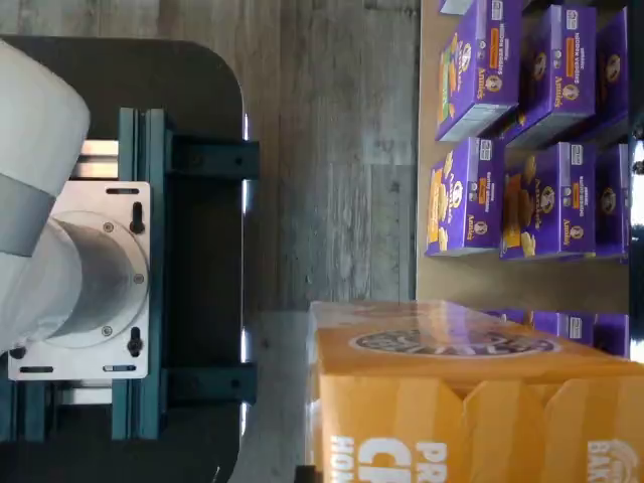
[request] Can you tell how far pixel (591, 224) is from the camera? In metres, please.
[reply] 0.762 metres, roughly.
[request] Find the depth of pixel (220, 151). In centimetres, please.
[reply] Roughly 64.4 centimetres.
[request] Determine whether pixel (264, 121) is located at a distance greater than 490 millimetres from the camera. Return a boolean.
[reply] True
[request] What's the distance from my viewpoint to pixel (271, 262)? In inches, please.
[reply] 39.5 inches, roughly.
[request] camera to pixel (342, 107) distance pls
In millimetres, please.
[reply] 1030 millimetres.
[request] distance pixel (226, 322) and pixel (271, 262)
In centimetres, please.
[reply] Roughly 34.7 centimetres in a straight line.
